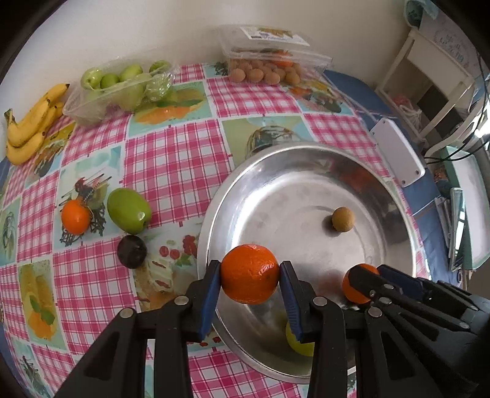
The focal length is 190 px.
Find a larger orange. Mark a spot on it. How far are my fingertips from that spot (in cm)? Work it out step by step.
Where the fingertips would meet: pixel (247, 264), depth ≈ 13.1 cm
Larger orange: pixel (249, 273), depth ≈ 10.7 cm
Ahead = object depth - fingertip depth = 10.7 - 13.1 = -2.4 cm
Right of the fingertips ≈ 0.1 cm
Down from the fingertips ≈ -0.1 cm
Total distance = sqrt(ahead^2 + right^2 + down^2) = sqrt((-2.4)^2 + 0.1^2 + (-0.1)^2) = 2.4 cm
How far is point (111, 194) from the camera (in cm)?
14.4
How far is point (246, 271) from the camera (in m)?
0.107
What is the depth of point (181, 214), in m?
0.174
